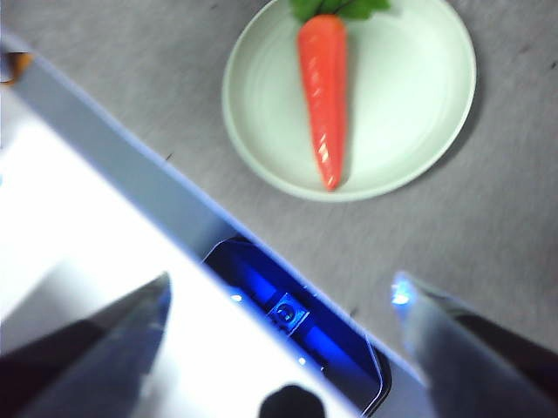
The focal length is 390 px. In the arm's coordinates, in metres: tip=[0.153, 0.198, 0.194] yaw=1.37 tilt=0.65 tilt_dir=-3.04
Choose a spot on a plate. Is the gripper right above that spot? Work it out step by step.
Plate: at (410, 114)
Where the gripper would land: (336, 296)
Offset right in the image ≈ 0.064 m
Offset up in the image ≈ 0.145 m
Image right, in the arm's axes = (cos(yaw), sin(yaw)) = (cos(1.37), sin(1.37)) = (0.199, 0.980)
Image up, in the arm's axes = (-sin(yaw), cos(yaw)) = (-0.980, 0.199)
Move = offset right × image right + offset up × image up = 0.064 × (0.199, 0.980) + 0.145 × (-0.980, 0.199) = (-0.129, 0.092) m
Target = tip + move = (0.153, 0.198) + (-0.129, 0.092) = (0.024, 0.290) m
Distance to move = √((-0.129)² + 0.092²) = 0.158 m
Lined up (within 0.02 m)? 0.158 ≥ 0.02, so no
